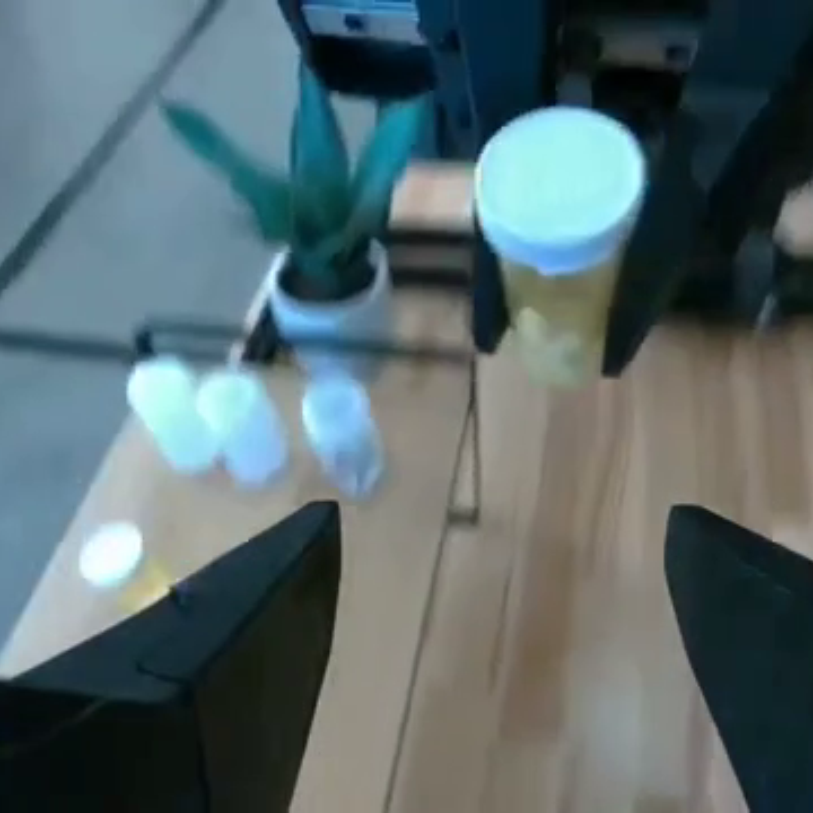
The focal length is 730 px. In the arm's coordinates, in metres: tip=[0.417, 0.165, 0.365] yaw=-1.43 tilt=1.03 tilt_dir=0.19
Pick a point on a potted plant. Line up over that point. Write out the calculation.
Potted plant: pixel (317, 193)
Where the gripper would land: below the picture
Gap right in the picture ≈ -0.119 m
Gap up in the picture ≈ 0.375 m
Picture right, in the arm's axes = (cos(yaw), sin(yaw)) = (cos(-1.43), sin(-1.43)) = (0.140, -0.990)
Picture up, in the arm's axes = (-sin(yaw), cos(yaw)) = (0.990, 0.140)
Move = gap right * picture right + gap up * picture up = -0.119 * (0.140, -0.990) + 0.375 * (0.990, 0.140) = (0.355, 0.170) m
Goal = tip + move = (0.417, 0.165) + (0.355, 0.170) = (0.772, 0.335) m
Distance to move = sqrt(0.355^2 + 0.170^2) = 0.394 m
Already lined up (within 0.02 m)? 0.394 >= 0.02, so no
